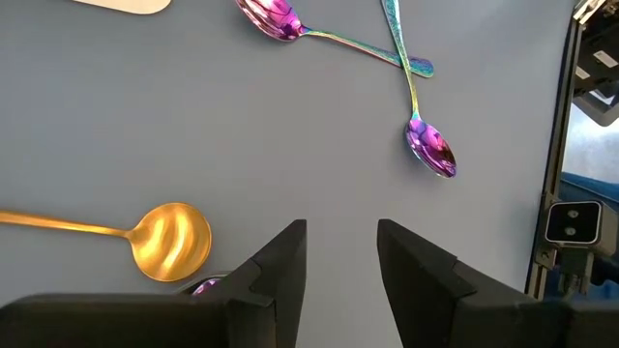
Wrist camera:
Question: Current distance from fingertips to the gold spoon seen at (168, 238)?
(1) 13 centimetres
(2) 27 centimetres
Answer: (1) 13 centimetres

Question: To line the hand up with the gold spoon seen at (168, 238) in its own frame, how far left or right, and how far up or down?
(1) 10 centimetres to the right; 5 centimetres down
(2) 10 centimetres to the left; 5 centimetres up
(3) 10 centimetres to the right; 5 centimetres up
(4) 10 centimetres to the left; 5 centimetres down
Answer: (4) 10 centimetres to the left; 5 centimetres down

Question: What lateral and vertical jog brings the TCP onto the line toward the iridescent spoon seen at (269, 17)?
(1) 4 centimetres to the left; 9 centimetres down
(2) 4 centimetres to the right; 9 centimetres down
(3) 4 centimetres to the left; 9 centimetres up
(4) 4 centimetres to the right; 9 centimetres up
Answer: (3) 4 centimetres to the left; 9 centimetres up

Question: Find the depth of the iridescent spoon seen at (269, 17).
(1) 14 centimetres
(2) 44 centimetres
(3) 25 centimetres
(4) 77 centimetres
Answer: (3) 25 centimetres

